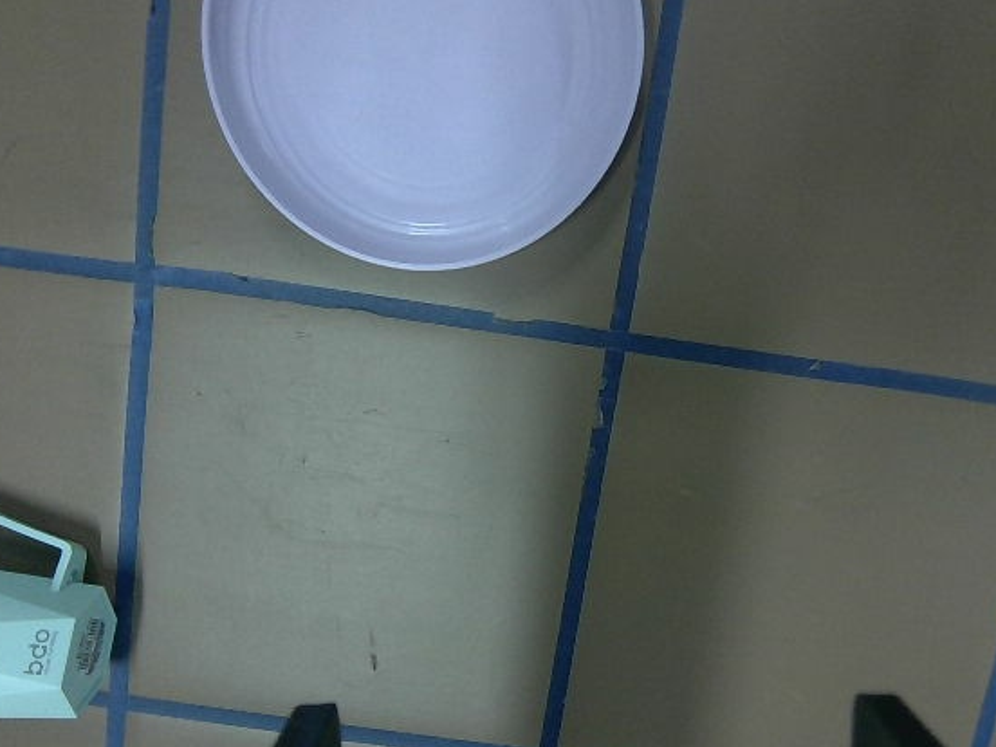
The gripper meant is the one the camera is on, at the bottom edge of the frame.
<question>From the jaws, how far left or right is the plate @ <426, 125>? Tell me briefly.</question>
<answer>63 millimetres left to line up with the plate @ <426, 125>.</answer>
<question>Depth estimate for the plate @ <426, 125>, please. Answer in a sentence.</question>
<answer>It's 404 millimetres away.</answer>
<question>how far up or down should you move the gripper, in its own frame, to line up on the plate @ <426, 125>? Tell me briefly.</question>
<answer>170 millimetres up relative to the gripper axis.</answer>
